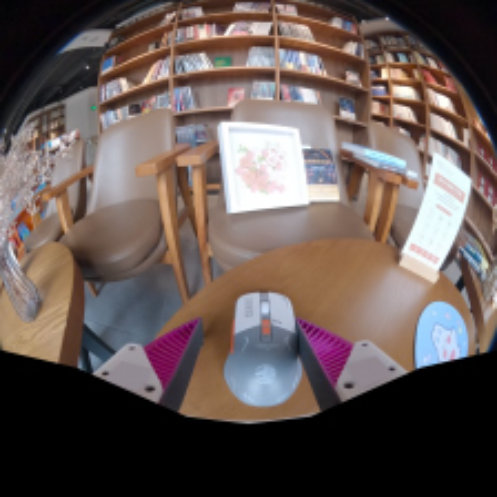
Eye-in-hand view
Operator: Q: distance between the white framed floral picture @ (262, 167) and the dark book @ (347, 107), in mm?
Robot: 1500 millimetres
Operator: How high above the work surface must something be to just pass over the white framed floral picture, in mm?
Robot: 153 millimetres
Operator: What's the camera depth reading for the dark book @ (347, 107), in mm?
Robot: 1248 millimetres
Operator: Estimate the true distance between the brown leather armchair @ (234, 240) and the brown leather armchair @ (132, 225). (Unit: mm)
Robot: 363 millimetres
